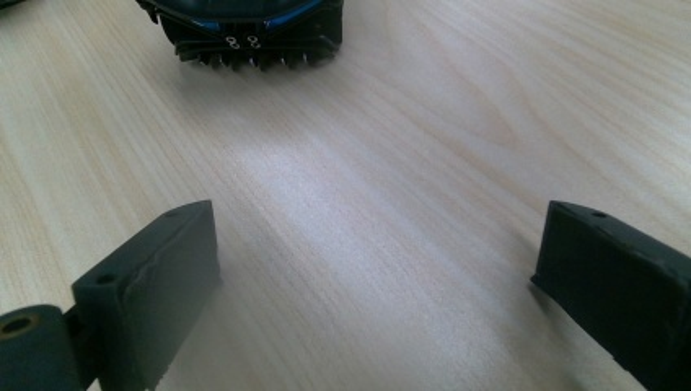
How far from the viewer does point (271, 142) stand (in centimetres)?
12.1

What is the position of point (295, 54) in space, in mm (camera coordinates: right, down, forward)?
(-19, -54, 135)

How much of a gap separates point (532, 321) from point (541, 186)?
0.043 meters

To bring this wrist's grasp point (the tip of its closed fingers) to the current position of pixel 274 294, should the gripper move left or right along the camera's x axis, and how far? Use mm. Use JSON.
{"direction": "left", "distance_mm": 28}

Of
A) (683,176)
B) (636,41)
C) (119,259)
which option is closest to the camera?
(119,259)

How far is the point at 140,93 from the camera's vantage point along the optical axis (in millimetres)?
132

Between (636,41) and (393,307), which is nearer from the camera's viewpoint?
(393,307)

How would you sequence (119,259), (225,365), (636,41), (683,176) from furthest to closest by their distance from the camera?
1. (636,41)
2. (683,176)
3. (225,365)
4. (119,259)

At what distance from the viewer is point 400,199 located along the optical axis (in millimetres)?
110

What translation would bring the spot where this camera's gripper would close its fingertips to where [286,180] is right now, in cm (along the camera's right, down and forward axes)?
(-2.8, -1.1, 0.2)

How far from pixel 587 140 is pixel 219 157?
125 mm

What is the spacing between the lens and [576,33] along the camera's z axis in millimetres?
144

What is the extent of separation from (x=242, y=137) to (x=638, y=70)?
0.150 metres

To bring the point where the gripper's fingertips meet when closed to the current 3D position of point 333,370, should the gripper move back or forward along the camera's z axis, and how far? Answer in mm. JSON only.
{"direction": "back", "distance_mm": 24}

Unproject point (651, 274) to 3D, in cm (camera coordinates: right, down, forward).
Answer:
(5.3, 1.4, 6.0)

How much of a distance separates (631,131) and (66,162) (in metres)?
0.193

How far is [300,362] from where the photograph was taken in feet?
0.294

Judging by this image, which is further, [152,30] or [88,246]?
[152,30]

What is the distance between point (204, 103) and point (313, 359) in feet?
0.314

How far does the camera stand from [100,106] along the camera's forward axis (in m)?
0.130

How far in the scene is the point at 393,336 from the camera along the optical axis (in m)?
0.092

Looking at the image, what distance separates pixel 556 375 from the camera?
3.44 inches

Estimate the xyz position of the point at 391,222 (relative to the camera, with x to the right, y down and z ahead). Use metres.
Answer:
(0.014, 0.008, 0.107)

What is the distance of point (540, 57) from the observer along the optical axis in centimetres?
13.8

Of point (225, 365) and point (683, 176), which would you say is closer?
point (225, 365)

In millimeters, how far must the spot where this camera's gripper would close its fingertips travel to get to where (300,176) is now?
26

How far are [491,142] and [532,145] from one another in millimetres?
14
